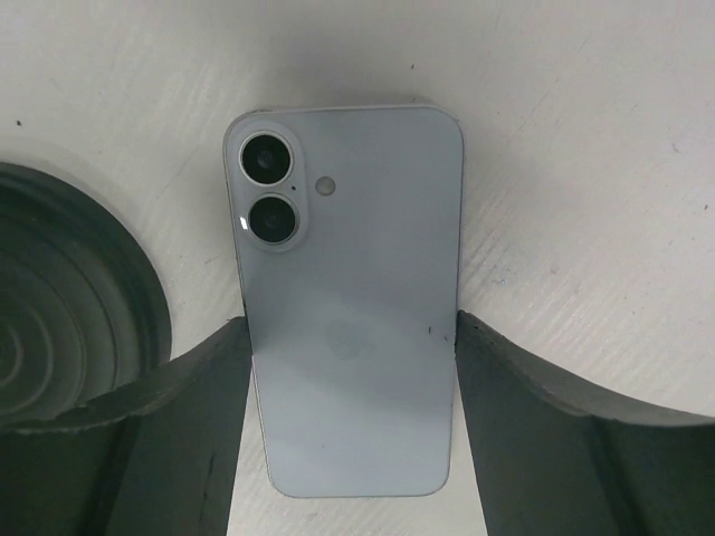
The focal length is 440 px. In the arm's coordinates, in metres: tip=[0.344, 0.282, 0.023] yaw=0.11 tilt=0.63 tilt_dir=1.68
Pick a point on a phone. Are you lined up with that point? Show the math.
Phone: pixel (346, 335)
Going straight down, the gripper lands at: (354, 321)
Gap right in the picture ≈ -0.003 m
Gap up in the picture ≈ -0.006 m
Picture right, in the arm's axes = (cos(yaw), sin(yaw)) = (cos(0.11), sin(0.11)) = (0.994, 0.110)
Picture up, in the arm's axes = (-sin(yaw), cos(yaw)) = (-0.110, 0.994)
Move = gap right × picture right + gap up × picture up = -0.003 × (0.994, 0.110) + (-0.006) × (-0.110, 0.994) = (-0.002, -0.006) m
Target = tip + move = (0.344, 0.282) + (-0.002, -0.006) = (0.342, 0.276) m
Distance to move = √((-0.002)² + (-0.006)²) = 0.006 m
Lined up (within 0.02 m)? 0.006 < 0.02, so yes
